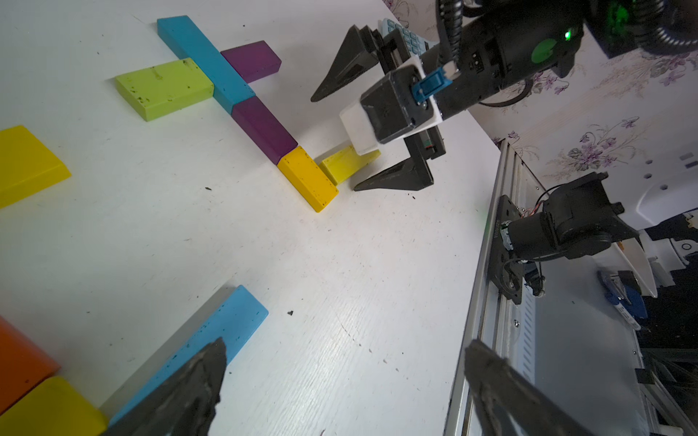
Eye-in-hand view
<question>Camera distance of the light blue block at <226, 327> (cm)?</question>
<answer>16.0 cm.</answer>
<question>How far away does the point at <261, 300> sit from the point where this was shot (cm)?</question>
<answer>19.0 cm.</answer>
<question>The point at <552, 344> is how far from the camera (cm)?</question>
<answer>39.4 cm.</answer>
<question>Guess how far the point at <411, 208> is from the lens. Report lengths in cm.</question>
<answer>32.8 cm.</answer>
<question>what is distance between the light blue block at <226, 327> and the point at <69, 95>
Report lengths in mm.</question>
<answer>187 mm.</answer>
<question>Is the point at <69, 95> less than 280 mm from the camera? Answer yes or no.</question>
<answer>Yes.</answer>
